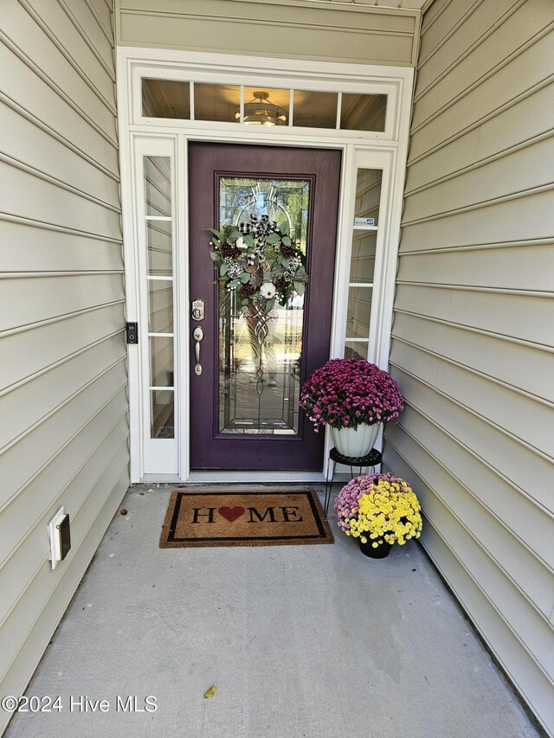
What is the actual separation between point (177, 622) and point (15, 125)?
1.78 m

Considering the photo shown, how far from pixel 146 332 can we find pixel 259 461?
3.48ft

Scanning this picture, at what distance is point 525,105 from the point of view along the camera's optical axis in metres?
1.45

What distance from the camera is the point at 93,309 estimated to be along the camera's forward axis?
1.95 m

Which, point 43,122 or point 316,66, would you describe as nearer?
point 43,122

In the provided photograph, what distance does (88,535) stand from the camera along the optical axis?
191 centimetres

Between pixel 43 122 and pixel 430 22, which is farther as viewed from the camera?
pixel 430 22

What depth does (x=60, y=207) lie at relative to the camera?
158cm

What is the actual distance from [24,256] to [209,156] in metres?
1.41

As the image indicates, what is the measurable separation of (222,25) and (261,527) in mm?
2575

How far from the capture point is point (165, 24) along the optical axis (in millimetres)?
2168

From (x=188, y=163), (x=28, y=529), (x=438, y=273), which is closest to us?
(x=28, y=529)

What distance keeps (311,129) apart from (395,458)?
1894 mm

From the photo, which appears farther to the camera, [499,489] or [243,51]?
[243,51]

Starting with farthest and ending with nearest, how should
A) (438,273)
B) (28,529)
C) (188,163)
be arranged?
(188,163) > (438,273) > (28,529)

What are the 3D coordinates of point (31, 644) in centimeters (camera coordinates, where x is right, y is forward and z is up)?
(-79, 139, -89)

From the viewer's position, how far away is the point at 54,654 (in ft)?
4.88

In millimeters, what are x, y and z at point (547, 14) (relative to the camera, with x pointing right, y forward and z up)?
(852, 1361, 1118)

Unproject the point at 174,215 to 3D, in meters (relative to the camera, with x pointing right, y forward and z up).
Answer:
(-0.57, 2.39, 0.85)

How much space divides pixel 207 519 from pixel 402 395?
4.13ft

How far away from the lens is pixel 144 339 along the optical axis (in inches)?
98.1

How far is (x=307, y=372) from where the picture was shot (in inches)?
105

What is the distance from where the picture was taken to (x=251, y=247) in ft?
8.13
